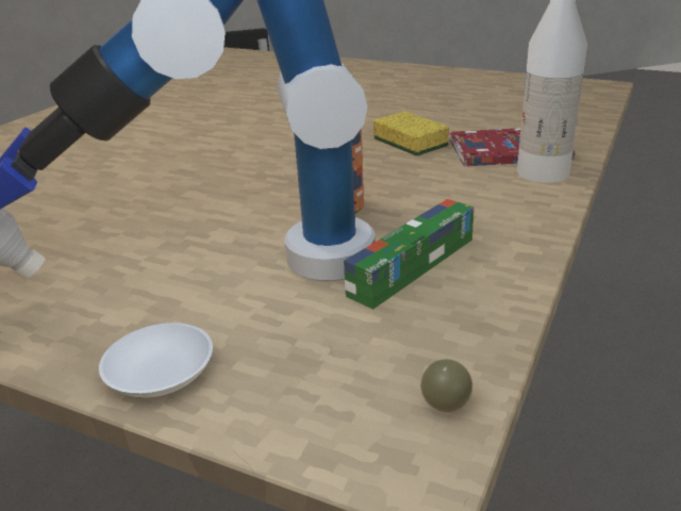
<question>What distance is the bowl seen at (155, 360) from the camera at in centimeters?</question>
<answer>60.7 centimeters</answer>
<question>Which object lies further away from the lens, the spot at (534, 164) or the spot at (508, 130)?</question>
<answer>the spot at (508, 130)</answer>
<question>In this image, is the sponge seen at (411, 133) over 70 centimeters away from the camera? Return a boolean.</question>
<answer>true</answer>
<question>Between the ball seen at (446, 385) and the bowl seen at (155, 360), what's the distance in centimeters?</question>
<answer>27.2 centimeters</answer>
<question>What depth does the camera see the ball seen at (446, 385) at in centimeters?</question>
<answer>50.8 centimeters</answer>
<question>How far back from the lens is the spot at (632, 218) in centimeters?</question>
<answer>265.9 centimeters</answer>
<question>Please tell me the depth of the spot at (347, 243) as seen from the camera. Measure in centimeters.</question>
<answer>71.7 centimeters</answer>
